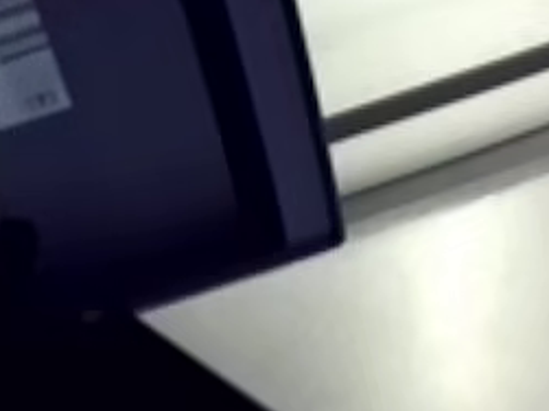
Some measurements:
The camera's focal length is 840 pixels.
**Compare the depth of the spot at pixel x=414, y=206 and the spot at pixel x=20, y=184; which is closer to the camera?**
The spot at pixel x=20, y=184

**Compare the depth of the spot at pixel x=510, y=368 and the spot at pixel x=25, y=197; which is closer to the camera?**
The spot at pixel x=25, y=197

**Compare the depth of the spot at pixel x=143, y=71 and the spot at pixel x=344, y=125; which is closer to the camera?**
The spot at pixel x=143, y=71

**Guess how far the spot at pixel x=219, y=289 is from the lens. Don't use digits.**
Twenty-three centimetres

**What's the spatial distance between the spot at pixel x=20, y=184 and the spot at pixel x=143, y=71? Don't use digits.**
Four centimetres

